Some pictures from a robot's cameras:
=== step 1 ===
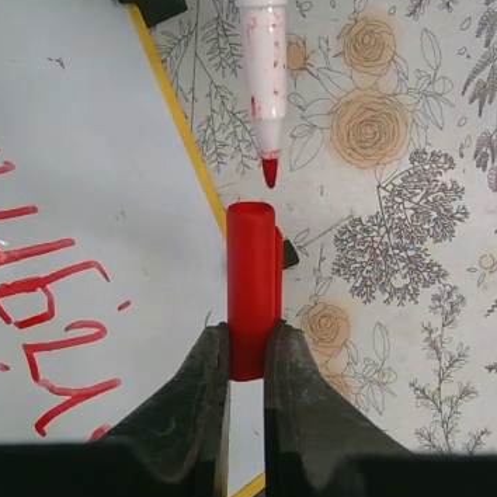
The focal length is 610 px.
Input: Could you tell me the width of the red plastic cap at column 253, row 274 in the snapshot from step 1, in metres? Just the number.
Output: 0.012
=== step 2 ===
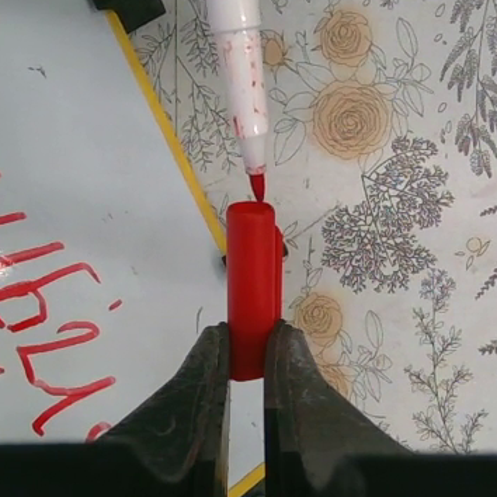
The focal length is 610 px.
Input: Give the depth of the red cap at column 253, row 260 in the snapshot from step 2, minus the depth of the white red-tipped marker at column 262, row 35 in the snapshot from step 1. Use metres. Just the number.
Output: 0.022
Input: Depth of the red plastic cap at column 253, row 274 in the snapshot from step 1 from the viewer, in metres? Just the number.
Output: 0.134
